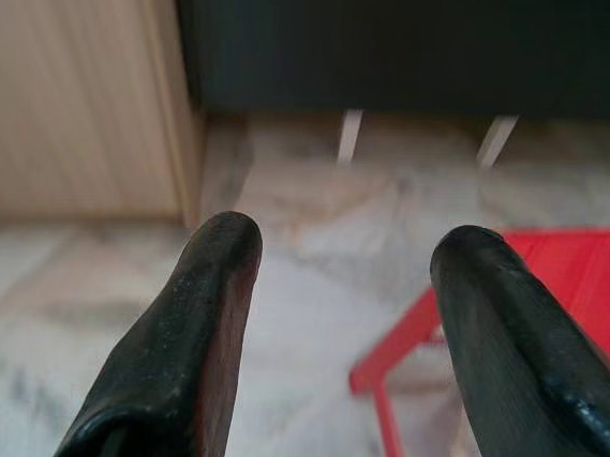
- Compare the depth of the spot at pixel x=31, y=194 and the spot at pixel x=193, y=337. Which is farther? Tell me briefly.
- The spot at pixel x=31, y=194, by depth.
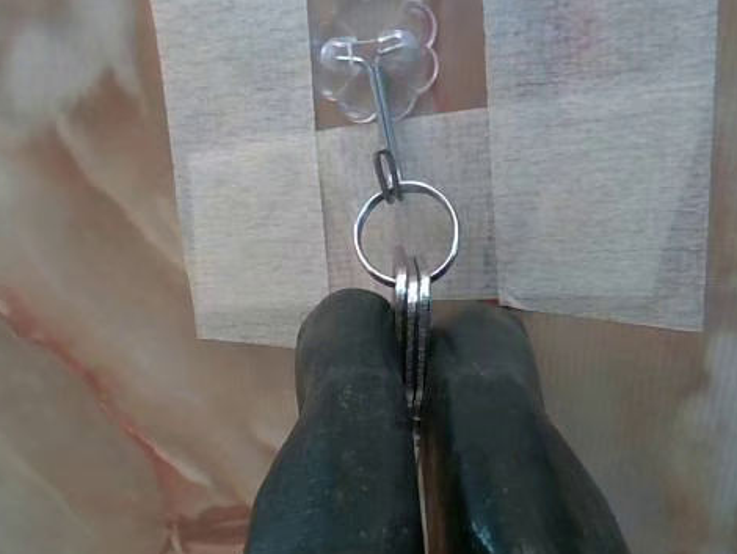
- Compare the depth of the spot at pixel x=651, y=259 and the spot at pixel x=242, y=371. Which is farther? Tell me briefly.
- The spot at pixel x=242, y=371, by depth.
